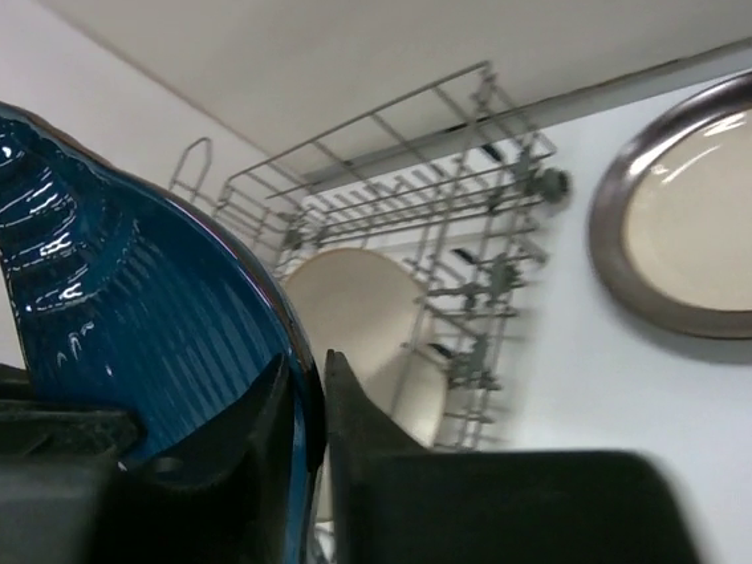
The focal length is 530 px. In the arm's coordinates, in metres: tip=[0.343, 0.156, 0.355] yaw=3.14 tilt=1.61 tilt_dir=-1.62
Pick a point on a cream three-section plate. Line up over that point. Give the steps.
Cream three-section plate: at (352, 297)
Where the gripper would land: (311, 363)
Gap right in the picture ≈ -0.116 m, after correcting for the viewing angle (in raw pixels, the point is right of the landing spot)
Gap up in the picture ≈ 0.197 m
Picture right, in the arm's axes = (cos(yaw), sin(yaw)) = (cos(3.14), sin(3.14)) = (-1.000, 0.002)
Picture up, in the arm's axes = (-sin(yaw), cos(yaw)) = (-0.002, -1.000)
Move = gap right × picture right + gap up × picture up = -0.116 × (-1.000, 0.002) + 0.197 × (-0.002, -1.000) = (0.116, -0.197) m
New position = tip + move = (0.343, 0.156) + (0.116, -0.197) = (0.459, -0.041) m
Length of the move = √(0.116² + (-0.197)²) = 0.229 m
Lined up before moving (within 0.02 m)? 0.229 ≥ 0.02, so no
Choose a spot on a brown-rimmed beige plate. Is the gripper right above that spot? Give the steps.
Brown-rimmed beige plate: at (670, 215)
Where the gripper would land: (311, 363)
Gap right in the picture ≈ 0.092 m
Gap up in the picture ≈ 0.245 m
Picture right, in the arm's axes = (cos(yaw), sin(yaw)) = (cos(3.14), sin(3.14)) = (-1.000, 0.002)
Picture up, in the arm's axes = (-sin(yaw), cos(yaw)) = (-0.002, -1.000)
Move = gap right × picture right + gap up × picture up = 0.092 × (-1.000, 0.002) + 0.245 × (-0.002, -1.000) = (-0.092, -0.245) m
New position = tip + move = (0.343, 0.156) + (-0.092, -0.245) = (0.251, -0.089) m
Length of the move = √((-0.092)² + (-0.245)²) = 0.262 m
Lined up (within 0.02 m)? 0.262 ≥ 0.02, so no
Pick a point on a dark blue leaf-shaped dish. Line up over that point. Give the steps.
Dark blue leaf-shaped dish: at (149, 315)
Where the gripper would land: (311, 363)
Gap right in the picture ≈ -0.060 m
Gap up in the picture ≈ 0.040 m
Picture right, in the arm's axes = (cos(yaw), sin(yaw)) = (cos(3.14), sin(3.14)) = (-1.000, 0.002)
Picture up, in the arm's axes = (-sin(yaw), cos(yaw)) = (-0.002, -1.000)
Move = gap right × picture right + gap up × picture up = -0.060 × (-1.000, 0.002) + 0.040 × (-0.002, -1.000) = (0.060, -0.040) m
New position = tip + move = (0.343, 0.156) + (0.060, -0.040) = (0.403, 0.116) m
Length of the move = √(0.060² + (-0.040)²) = 0.072 m
Lined up before moving (within 0.02 m)? 0.072 ≥ 0.02, so no
